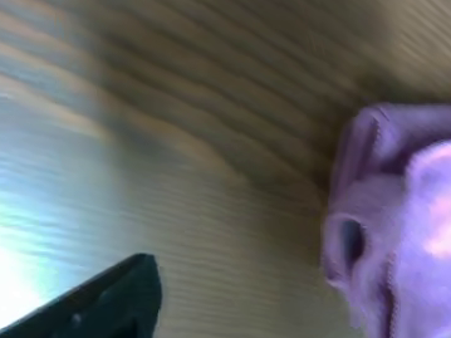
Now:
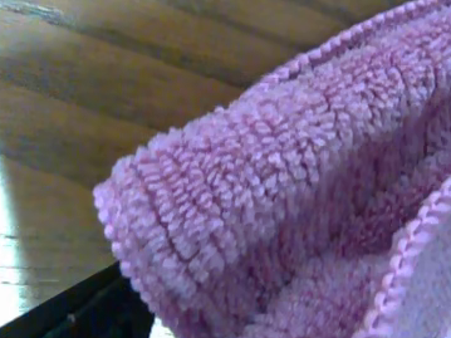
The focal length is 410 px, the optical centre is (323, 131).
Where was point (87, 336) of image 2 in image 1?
on the gripper
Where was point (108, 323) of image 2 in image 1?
on the gripper
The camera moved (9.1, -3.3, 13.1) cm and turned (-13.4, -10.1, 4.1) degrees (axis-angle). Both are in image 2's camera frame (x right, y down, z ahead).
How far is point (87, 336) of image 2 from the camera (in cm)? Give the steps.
In image 1: it moves with the camera, so can't triangulate
Estimated depth ≈ 7.0 cm
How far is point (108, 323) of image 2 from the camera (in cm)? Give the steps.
In image 1: it moves with the camera, so can't triangulate
Estimated depth ≈ 7.7 cm
